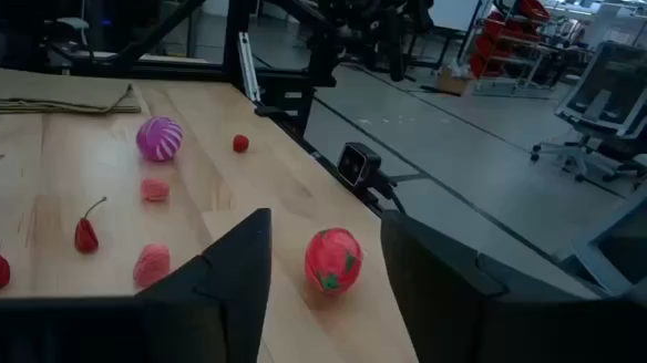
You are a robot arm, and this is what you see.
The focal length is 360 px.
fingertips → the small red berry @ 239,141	16.0 inches
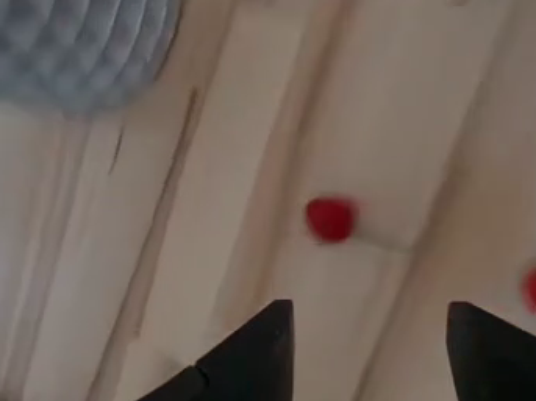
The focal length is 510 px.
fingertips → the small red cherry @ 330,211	6.0 inches
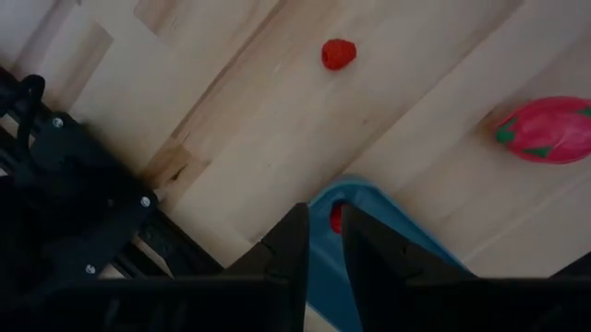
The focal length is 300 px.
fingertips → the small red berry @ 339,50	6.4 inches
